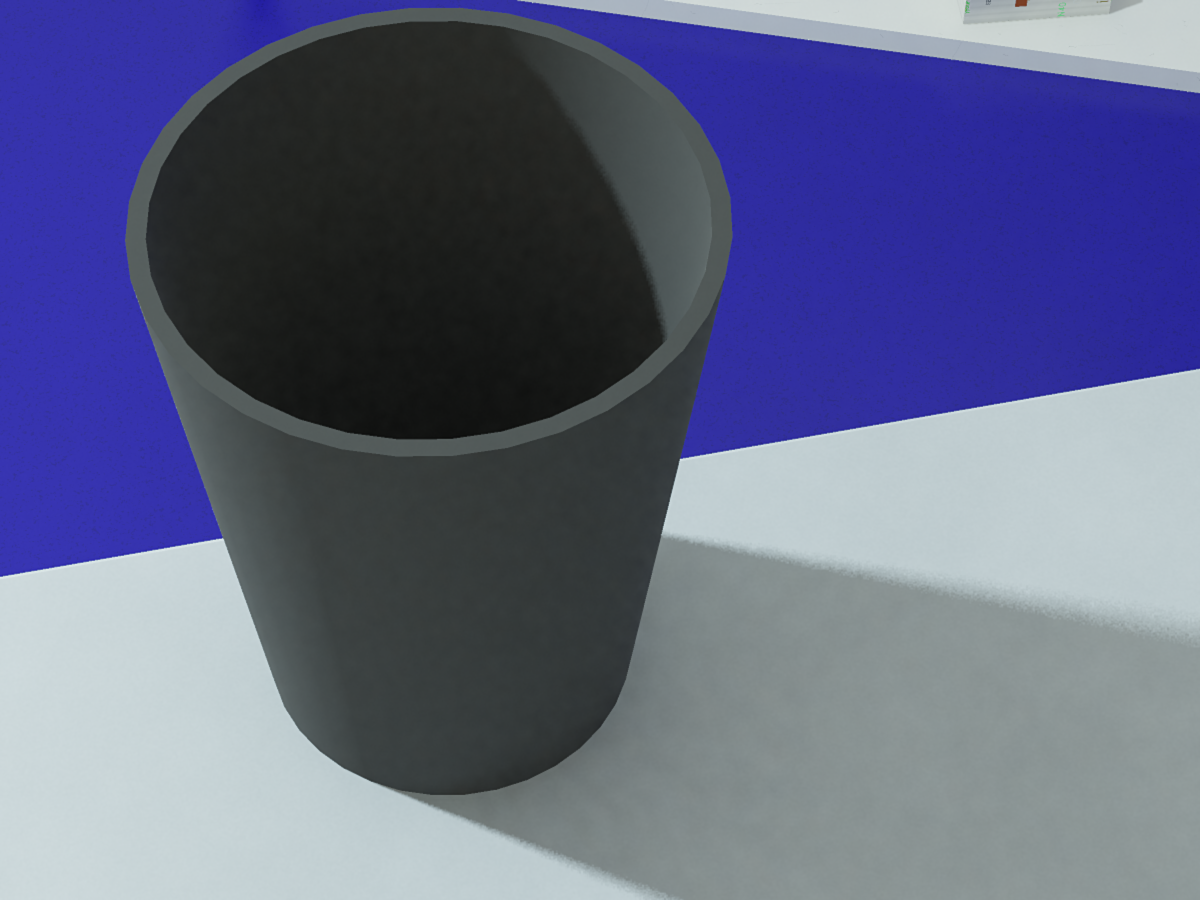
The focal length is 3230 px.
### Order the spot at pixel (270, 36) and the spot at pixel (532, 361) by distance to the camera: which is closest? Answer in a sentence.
The nearer one is the spot at pixel (532, 361).

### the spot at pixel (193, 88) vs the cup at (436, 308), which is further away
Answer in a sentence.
The spot at pixel (193, 88) is farther.

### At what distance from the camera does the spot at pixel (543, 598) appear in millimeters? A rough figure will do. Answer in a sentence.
It's roughly 492 millimetres from the lens.

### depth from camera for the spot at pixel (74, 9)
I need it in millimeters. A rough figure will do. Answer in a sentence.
The camera is 1721 millimetres from the spot at pixel (74, 9).

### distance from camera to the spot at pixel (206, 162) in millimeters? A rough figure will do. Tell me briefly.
About 496 millimetres from the camera.

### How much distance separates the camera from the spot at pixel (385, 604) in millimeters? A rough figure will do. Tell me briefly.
Maybe 487 millimetres.

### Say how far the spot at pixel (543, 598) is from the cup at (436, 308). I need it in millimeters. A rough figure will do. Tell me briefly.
73 millimetres

